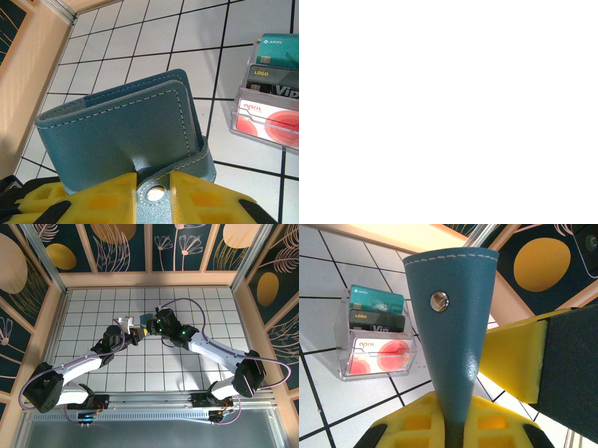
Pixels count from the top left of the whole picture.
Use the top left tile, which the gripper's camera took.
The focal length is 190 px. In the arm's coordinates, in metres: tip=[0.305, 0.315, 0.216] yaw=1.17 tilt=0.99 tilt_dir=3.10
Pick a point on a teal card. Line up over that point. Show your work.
Teal card: at (280, 49)
Going straight down, the gripper lands at: (153, 182)
Gap right in the picture ~ 0.105 m
Gap up in the picture ~ 0.152 m
Picture right, in the arm's axes = (cos(yaw), sin(yaw)) = (cos(1.17), sin(1.17)) = (0.390, 0.921)
Picture up, in the arm's axes = (-sin(yaw), cos(yaw)) = (-0.921, 0.390)
Move = gap right * picture right + gap up * picture up = 0.105 * (0.390, 0.921) + 0.152 * (-0.921, 0.390) = (-0.099, 0.156) m
Target = tip + move = (0.305, 0.315) + (-0.099, 0.156) = (0.206, 0.471) m
Distance to move = sqrt((-0.099)**2 + 0.156**2) = 0.185 m
Lined up before the move (within 0.02 m)? 0.185 >= 0.02, so no
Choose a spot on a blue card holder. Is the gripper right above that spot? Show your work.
Blue card holder: at (121, 126)
Going straight down, the gripper lands at: (153, 182)
Gap right in the picture ~ 0.004 m
Gap up in the picture ~ 0.019 m
Picture right, in the arm's axes = (cos(yaw), sin(yaw)) = (cos(1.17), sin(1.17)) = (0.390, 0.921)
Picture up, in the arm's axes = (-sin(yaw), cos(yaw)) = (-0.921, 0.390)
Move = gap right * picture right + gap up * picture up = 0.004 * (0.390, 0.921) + 0.019 * (-0.921, 0.390) = (-0.016, 0.011) m
Target = tip + move = (0.305, 0.315) + (-0.016, 0.011) = (0.289, 0.326) m
Distance to move = sqrt((-0.016)**2 + 0.011**2) = 0.019 m
Lined up (within 0.02 m)? 0.019 < 0.02, so yes
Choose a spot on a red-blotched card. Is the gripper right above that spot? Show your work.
Red-blotched card: at (269, 120)
Going straight down, the gripper lands at: (153, 182)
Gap right in the picture ~ 0.074 m
Gap up in the picture ~ 0.077 m
Picture right, in the arm's axes = (cos(yaw), sin(yaw)) = (cos(1.17), sin(1.17)) = (0.390, 0.921)
Picture up, in the arm's axes = (-sin(yaw), cos(yaw)) = (-0.921, 0.390)
Move = gap right * picture right + gap up * picture up = 0.074 * (0.390, 0.921) + 0.077 * (-0.921, 0.390) = (-0.042, 0.098) m
Target = tip + move = (0.305, 0.315) + (-0.042, 0.098) = (0.263, 0.413) m
Distance to move = sqrt((-0.042)**2 + 0.098**2) = 0.107 m
Lined up (within 0.02 m)? 0.107 >= 0.02, so no
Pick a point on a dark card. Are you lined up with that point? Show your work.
Dark card: at (276, 81)
Going straight down, the gripper lands at: (153, 182)
Gap right in the picture ~ 0.091 m
Gap up in the picture ~ 0.118 m
Picture right, in the arm's axes = (cos(yaw), sin(yaw)) = (cos(1.17), sin(1.17)) = (0.390, 0.921)
Picture up, in the arm's axes = (-sin(yaw), cos(yaw)) = (-0.921, 0.390)
Move = gap right * picture right + gap up * picture up = 0.091 * (0.390, 0.921) + 0.118 * (-0.921, 0.390) = (-0.073, 0.130) m
Target = tip + move = (0.305, 0.315) + (-0.073, 0.130) = (0.232, 0.445) m
Distance to move = sqrt((-0.073)**2 + 0.130**2) = 0.149 m
Lined up (within 0.02 m)? 0.149 >= 0.02, so no
